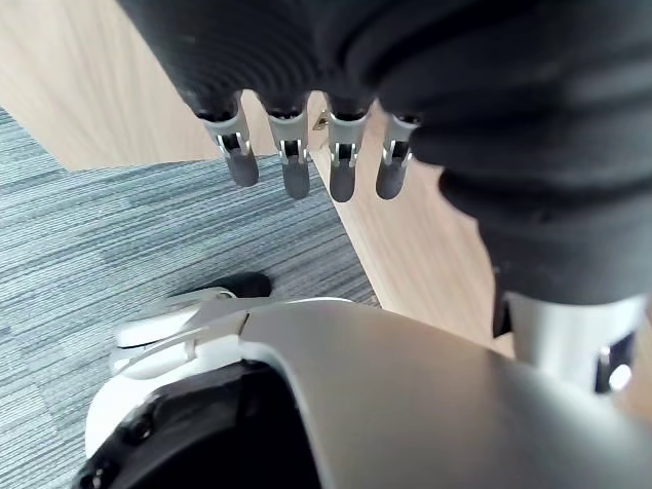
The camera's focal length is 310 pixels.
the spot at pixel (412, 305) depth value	0.630 m.
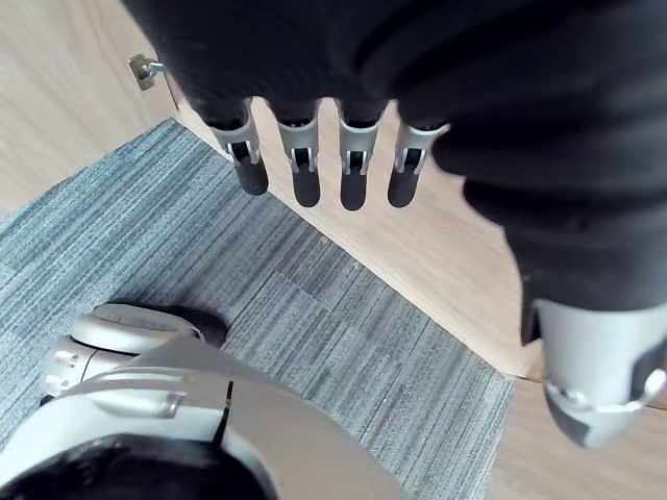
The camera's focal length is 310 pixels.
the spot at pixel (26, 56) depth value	0.311 m.
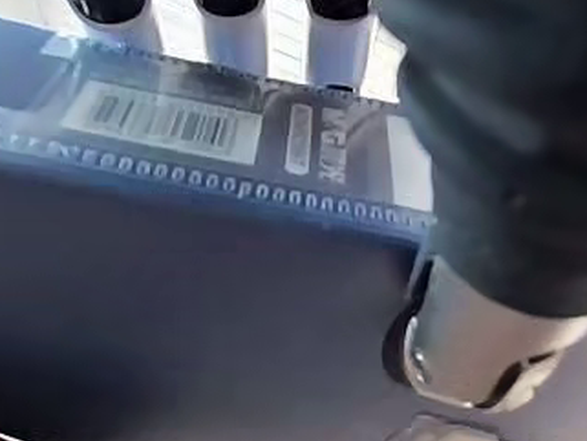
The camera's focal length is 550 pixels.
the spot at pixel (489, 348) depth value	0.080 m.
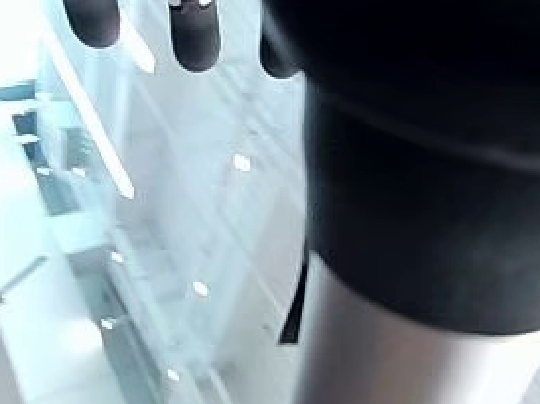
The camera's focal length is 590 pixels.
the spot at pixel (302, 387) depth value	0.078 m.
